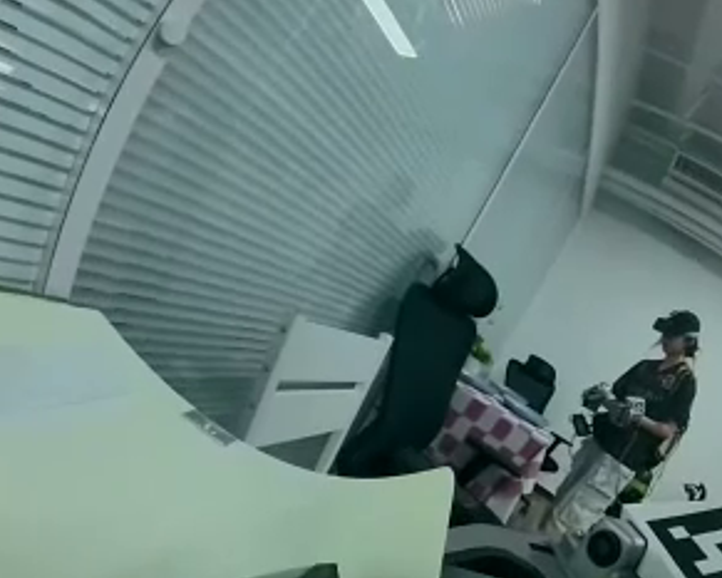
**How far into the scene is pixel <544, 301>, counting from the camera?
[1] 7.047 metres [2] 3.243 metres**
[2] 3.243 metres

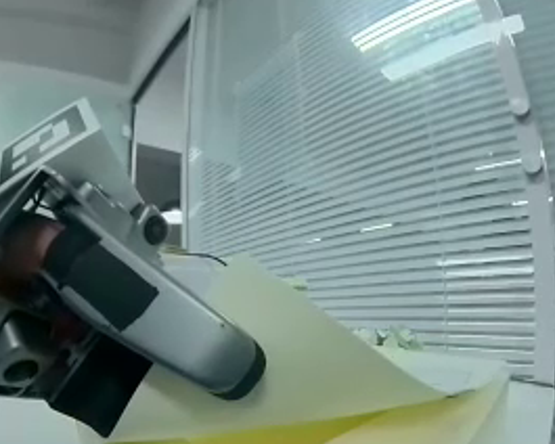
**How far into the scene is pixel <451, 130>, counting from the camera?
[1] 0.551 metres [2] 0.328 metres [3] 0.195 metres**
[1] 0.551 metres

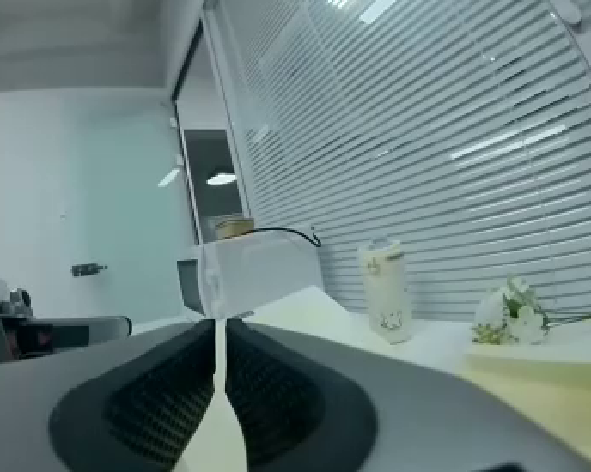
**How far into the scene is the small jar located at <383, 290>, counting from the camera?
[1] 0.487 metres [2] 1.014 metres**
[1] 0.487 metres

